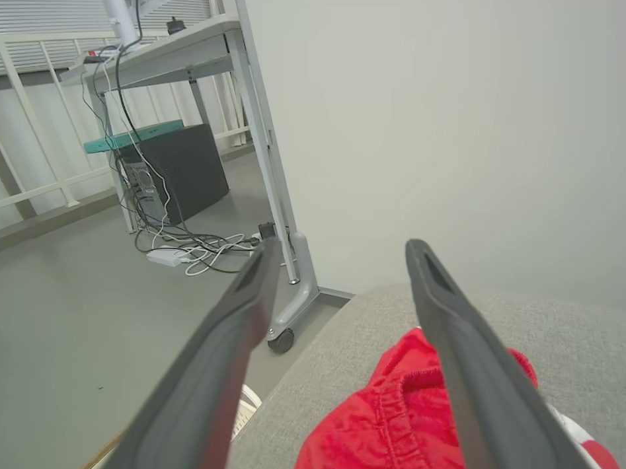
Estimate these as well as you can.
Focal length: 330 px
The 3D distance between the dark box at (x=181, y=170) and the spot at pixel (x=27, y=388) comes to 112.4 cm.
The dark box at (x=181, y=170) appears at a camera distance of 177.7 cm.
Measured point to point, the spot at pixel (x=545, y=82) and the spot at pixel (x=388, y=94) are 24.6 cm apart.
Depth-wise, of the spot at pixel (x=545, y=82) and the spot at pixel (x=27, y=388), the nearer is the spot at pixel (x=545, y=82).
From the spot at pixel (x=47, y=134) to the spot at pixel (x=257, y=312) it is 276.5 cm.
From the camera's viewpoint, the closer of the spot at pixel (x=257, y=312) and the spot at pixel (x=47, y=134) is the spot at pixel (x=257, y=312).
